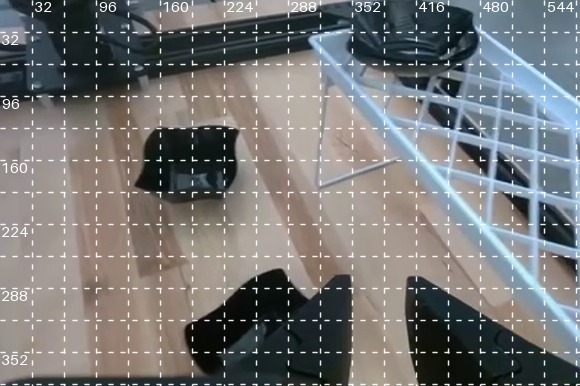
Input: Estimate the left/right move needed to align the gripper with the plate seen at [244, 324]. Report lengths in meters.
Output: left by 0.080 metres
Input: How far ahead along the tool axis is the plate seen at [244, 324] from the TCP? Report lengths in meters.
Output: 0.165 metres
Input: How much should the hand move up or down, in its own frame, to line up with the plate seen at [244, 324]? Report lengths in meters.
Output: down by 0.124 metres
